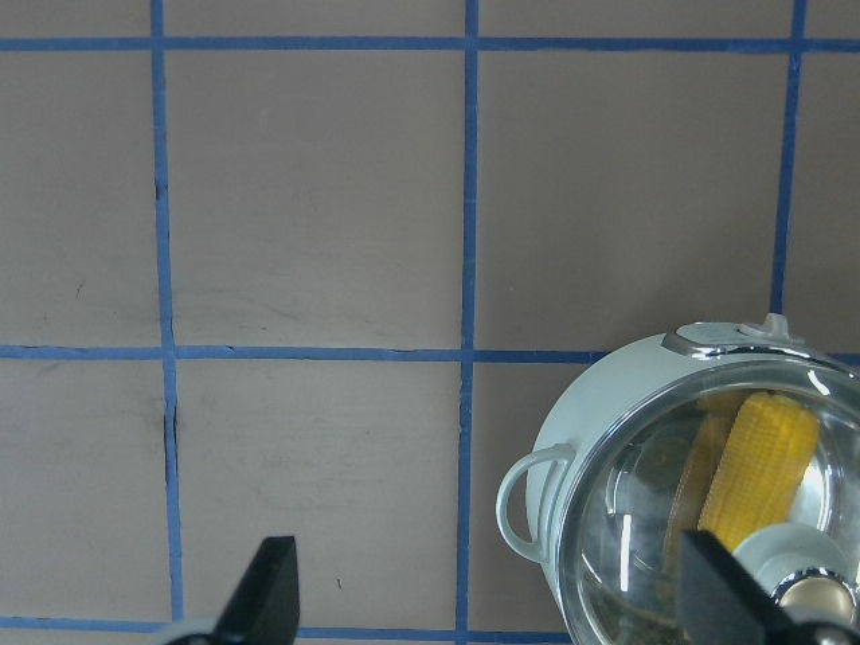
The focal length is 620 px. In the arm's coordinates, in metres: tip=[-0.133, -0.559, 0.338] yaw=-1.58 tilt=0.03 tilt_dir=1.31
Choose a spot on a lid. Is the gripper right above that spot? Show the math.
Lid: at (745, 449)
Going straight down, the gripper lands at: (462, 355)
Error right in the image: about 0.186 m
Error up in the image: about -0.050 m
Image right, in the arm's axes = (cos(yaw), sin(yaw)) = (cos(-1.58), sin(-1.58)) = (-0.009, -1.000)
Image up, in the arm's axes = (-sin(yaw), cos(yaw)) = (1.000, -0.009)
Move = error right * image right + error up * image up = 0.186 * (-0.009, -1.000) + (-0.050) * (1.000, -0.009) = (-0.052, -0.186) m
Goal = tip + move = (-0.133, -0.559) + (-0.052, -0.186) = (-0.185, -0.745) m
Length of the move = sqrt((-0.052)^2 + (-0.186)^2) = 0.193 m
Lined up (within 0.02 m)? 0.193 >= 0.02, so no
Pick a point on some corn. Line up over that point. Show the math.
Corn: at (771, 442)
Going straight down, the gripper lands at: (462, 355)
Error right in the image: about 0.199 m
Error up in the image: about -0.043 m
Image right, in the arm's axes = (cos(yaw), sin(yaw)) = (cos(-1.58), sin(-1.58)) = (-0.009, -1.000)
Image up, in the arm's axes = (-sin(yaw), cos(yaw)) = (1.000, -0.009)
Move = error right * image right + error up * image up = 0.199 * (-0.009, -1.000) + (-0.043) * (1.000, -0.009) = (-0.045, -0.199) m
Goal = tip + move = (-0.133, -0.559) + (-0.045, -0.199) = (-0.178, -0.758) m
Length of the move = sqrt((-0.045)^2 + (-0.199)^2) = 0.204 m
Lined up to begin with (within 0.02 m)? 0.204 >= 0.02, so no
